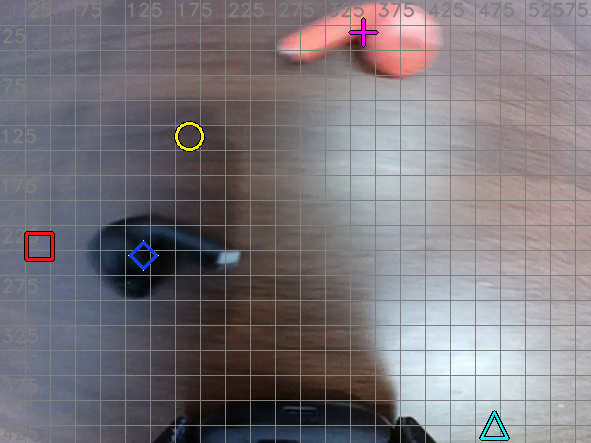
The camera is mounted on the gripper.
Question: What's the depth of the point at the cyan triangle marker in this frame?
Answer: 99 mm

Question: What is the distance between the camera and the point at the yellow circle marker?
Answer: 83 mm

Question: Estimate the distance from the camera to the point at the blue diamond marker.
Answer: 78 mm

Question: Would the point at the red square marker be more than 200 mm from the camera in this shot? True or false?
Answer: false

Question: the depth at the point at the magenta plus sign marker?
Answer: 76 mm

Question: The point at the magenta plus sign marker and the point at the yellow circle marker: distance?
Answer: 47 mm

